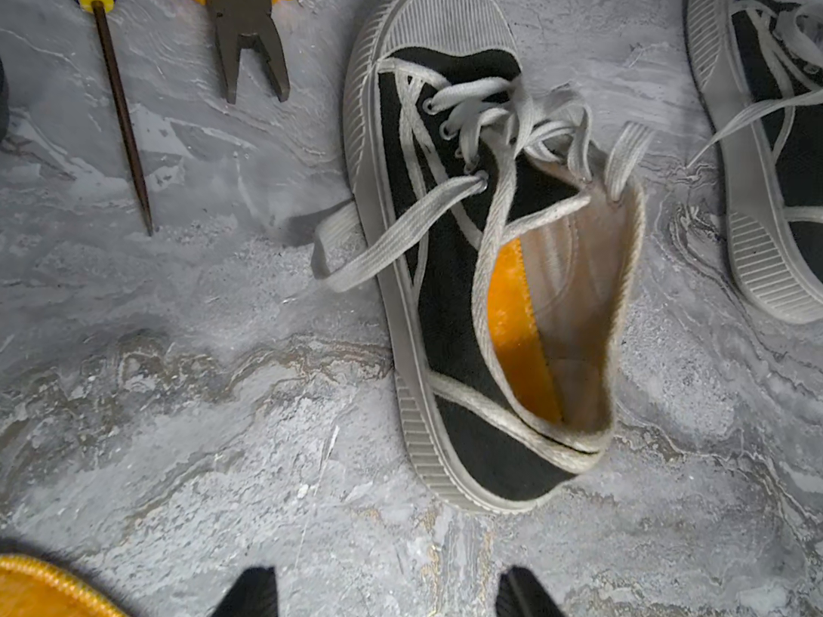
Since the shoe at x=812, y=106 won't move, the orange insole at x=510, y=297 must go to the right in the image to meet it.
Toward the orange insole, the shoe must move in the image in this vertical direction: down.
